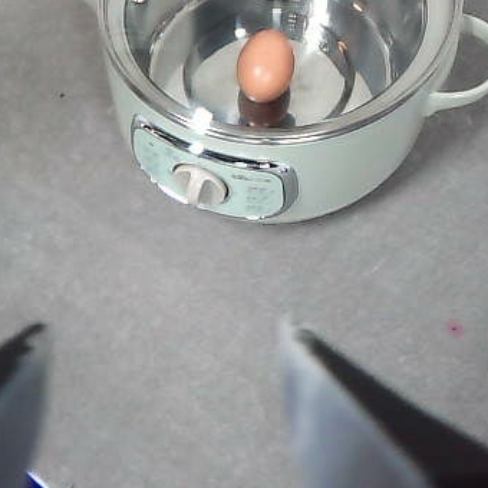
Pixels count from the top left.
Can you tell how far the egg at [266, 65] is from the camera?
18.4 in from the camera.
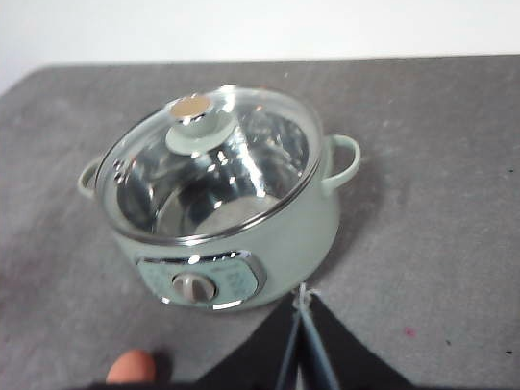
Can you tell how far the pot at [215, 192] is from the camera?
22.2 in from the camera.
